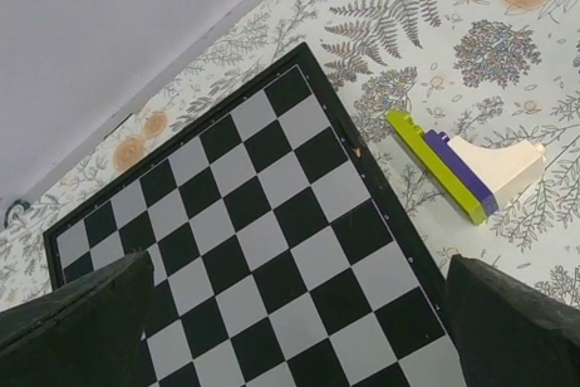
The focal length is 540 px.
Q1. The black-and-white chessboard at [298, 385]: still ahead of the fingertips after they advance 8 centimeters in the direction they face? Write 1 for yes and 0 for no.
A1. 0

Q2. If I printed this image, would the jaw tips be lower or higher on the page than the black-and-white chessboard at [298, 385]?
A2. higher

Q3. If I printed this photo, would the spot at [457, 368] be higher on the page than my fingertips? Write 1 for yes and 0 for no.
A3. 0

